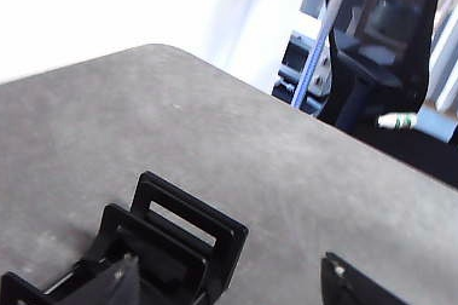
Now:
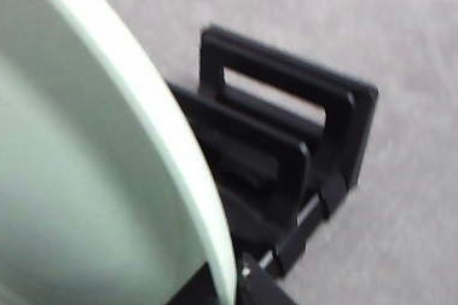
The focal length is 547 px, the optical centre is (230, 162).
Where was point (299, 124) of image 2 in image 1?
[198, 244]
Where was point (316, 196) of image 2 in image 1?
[203, 293]
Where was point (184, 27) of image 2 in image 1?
[113, 158]
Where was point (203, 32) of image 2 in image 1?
[141, 174]
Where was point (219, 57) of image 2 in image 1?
[150, 193]
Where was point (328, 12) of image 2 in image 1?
[215, 163]
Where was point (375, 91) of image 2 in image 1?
[246, 229]
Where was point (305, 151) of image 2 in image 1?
[205, 264]
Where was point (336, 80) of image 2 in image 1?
[225, 220]
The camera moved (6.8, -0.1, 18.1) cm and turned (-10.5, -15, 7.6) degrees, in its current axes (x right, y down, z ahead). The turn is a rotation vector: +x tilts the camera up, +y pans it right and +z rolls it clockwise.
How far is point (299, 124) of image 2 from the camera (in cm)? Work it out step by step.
Match in image 1: (198, 244)
Lens distortion: small
With the camera's turn undone = (198, 244) rotated by (10.5, 15, -7.6) degrees = (347, 137)
Shift in x = 347 - 299 = 48 px
Pixels from centre = 347 - 230 = 117 px
Depth = (focal length × move right - pixels from centre × move ahead) / shift = (547 × 6.8 - 117 × 18.1) / 48 = (3719.6 - 2117.7) / 48 = 1601.9 / 48 = 33.4 cm
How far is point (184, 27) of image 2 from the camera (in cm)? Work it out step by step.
Match in image 1: (113, 158)
Lens distortion: small
With the camera's turn undone = (113, 158) rotated by (10.5, 15, -7.6) degrees = (251, 63)
Shift in x = 251 - 184 = 67 px
Pixels from centre = 251 - 230 = 21 px
Depth = (focal length × move right - pixels from centre × move ahead) / shift = (547 × 6.8 - 21 × 18.1) / 67 = (3719.6 - 380.1) / 67 = 3339.5 / 67 = 49.8 cm
